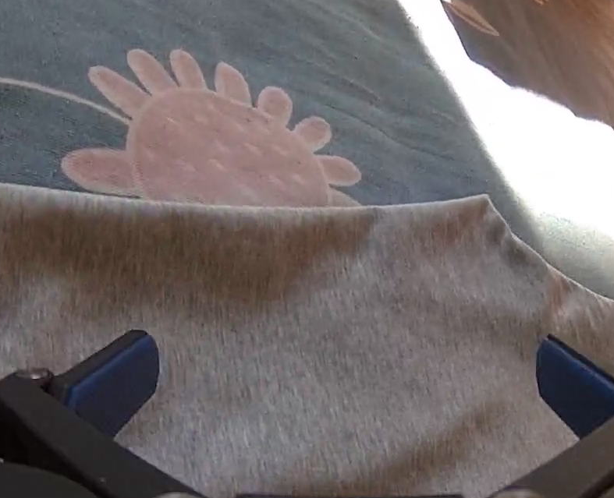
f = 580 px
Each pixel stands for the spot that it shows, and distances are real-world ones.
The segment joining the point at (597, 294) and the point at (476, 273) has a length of 11 centimetres.
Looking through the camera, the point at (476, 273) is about 29 centimetres away.
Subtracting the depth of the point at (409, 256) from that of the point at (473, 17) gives 21 centimetres.
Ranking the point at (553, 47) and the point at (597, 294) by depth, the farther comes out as the point at (553, 47).
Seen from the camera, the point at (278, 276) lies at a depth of 23 centimetres.
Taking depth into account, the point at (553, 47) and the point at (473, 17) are 15 centimetres apart.
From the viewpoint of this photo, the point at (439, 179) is 34 centimetres away.
